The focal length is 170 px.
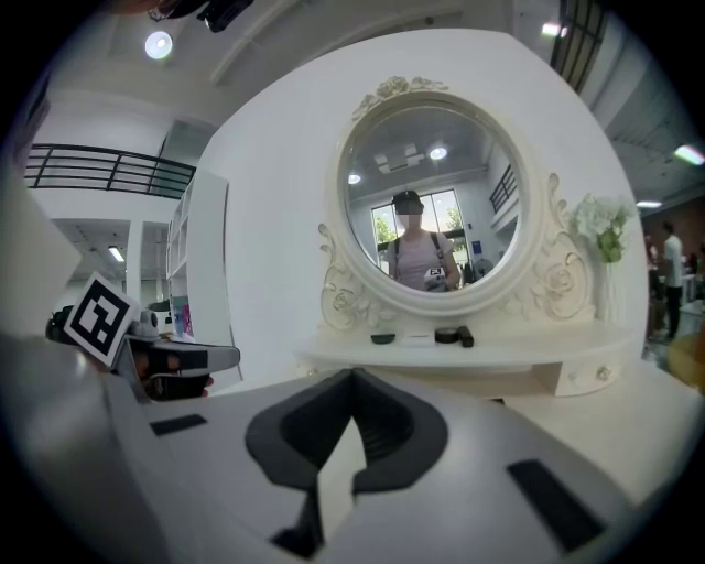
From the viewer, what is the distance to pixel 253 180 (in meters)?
0.749

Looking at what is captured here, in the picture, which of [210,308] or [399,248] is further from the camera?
[210,308]

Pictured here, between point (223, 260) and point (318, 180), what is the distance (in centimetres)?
90.7

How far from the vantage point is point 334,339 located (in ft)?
1.414

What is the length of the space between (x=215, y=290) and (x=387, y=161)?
45.54 inches

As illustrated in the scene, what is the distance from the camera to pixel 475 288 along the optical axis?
0.956 ft

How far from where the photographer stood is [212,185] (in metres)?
0.864

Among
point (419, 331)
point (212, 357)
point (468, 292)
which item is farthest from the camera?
point (419, 331)

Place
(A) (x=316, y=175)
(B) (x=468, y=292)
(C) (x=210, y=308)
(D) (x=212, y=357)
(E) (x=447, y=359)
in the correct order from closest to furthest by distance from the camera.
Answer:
(D) (x=212, y=357), (E) (x=447, y=359), (B) (x=468, y=292), (A) (x=316, y=175), (C) (x=210, y=308)

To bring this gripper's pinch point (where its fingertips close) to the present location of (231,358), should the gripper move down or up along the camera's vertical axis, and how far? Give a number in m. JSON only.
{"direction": "down", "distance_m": 0.035}

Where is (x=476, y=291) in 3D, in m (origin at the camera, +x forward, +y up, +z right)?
(0.287, -0.016, 0.246)

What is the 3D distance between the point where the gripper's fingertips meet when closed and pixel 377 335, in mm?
285

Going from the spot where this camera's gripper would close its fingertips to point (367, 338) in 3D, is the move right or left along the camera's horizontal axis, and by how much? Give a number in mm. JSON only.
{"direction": "right", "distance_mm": 42}

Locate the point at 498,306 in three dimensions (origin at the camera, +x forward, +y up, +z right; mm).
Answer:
(272, -48, 295)

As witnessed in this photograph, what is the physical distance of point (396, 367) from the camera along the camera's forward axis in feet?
0.861

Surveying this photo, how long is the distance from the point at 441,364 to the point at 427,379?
0.127 metres

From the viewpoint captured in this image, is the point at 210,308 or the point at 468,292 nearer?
the point at 468,292

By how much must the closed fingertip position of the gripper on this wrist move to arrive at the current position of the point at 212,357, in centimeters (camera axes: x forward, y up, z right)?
(3.1, -2.7, -14.5)

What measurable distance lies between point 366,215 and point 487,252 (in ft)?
1.010

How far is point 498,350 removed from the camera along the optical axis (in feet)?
0.705

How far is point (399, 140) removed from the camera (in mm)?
383

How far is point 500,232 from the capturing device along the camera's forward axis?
28.0 cm

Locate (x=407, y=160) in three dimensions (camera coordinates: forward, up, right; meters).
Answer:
(0.376, 0.332, 0.145)

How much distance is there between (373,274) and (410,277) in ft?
0.276

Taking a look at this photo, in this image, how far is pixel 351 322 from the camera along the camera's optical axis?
0.433 m

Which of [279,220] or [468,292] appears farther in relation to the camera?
[279,220]

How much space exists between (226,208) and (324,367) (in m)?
1.280
